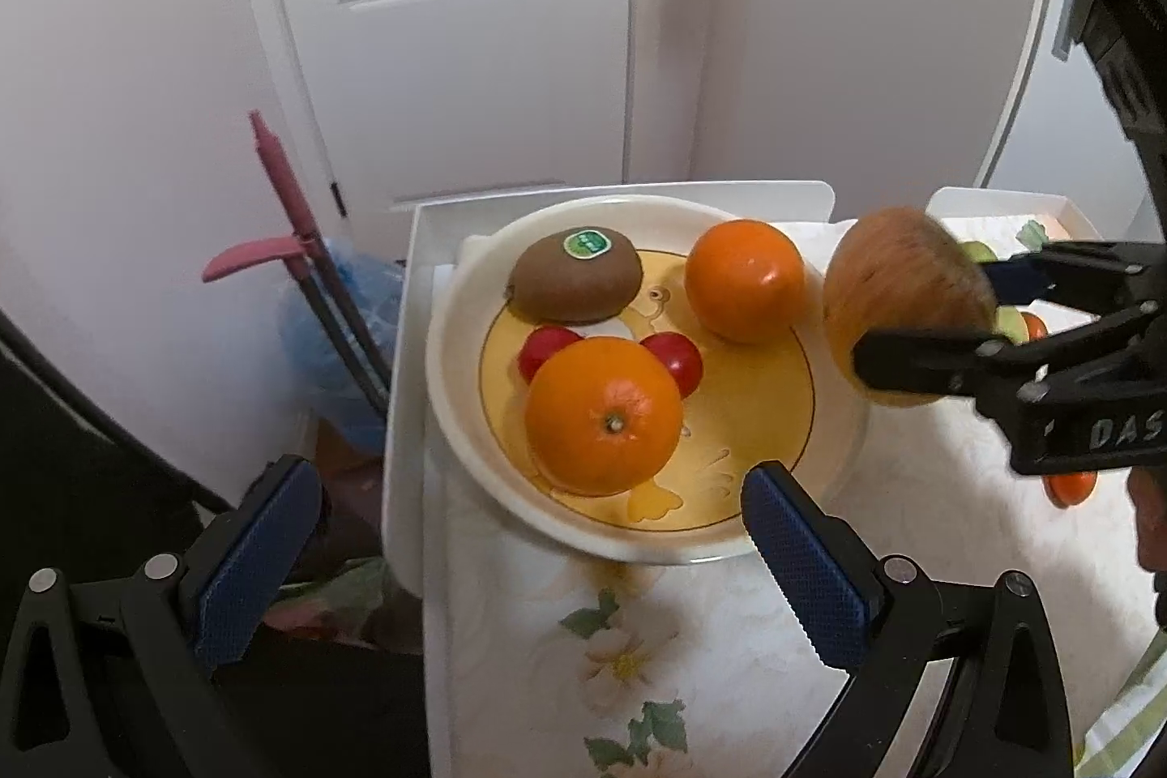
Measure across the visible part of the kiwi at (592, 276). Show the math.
Real size ~ 6.3 cm
Endpoints: (509, 276), (643, 276)
Size in pixels = 643 - 509 = 134 px
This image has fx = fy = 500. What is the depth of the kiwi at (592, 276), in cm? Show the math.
Distance = focal length * real size / size in pixels = 500 * 6.3 / 134 = 23.5 cm
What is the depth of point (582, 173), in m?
1.238
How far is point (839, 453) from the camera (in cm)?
16.5
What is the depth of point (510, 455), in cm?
19.6
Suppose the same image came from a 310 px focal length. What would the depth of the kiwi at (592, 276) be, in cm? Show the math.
Distance = focal length * real size / size in pixels = 310 * 6.3 / 134 = 14.6 cm
